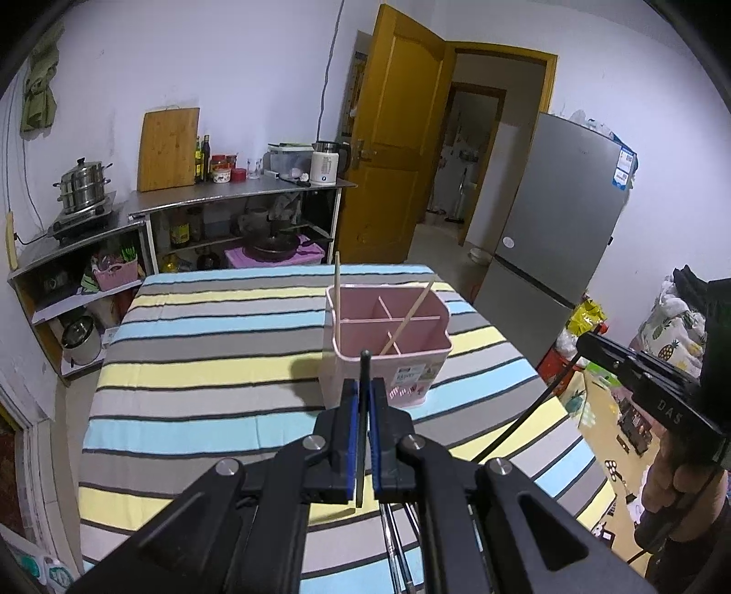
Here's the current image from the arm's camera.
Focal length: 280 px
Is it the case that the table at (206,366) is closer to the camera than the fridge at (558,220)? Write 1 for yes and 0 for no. 1
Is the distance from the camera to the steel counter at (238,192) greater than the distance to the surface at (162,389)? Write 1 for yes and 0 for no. 1
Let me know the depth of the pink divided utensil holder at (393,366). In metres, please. Somewhere near 0.309 metres.
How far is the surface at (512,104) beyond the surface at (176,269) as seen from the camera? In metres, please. My estimate is 0.703 metres.
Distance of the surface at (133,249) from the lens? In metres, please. That's 0.864 metres.
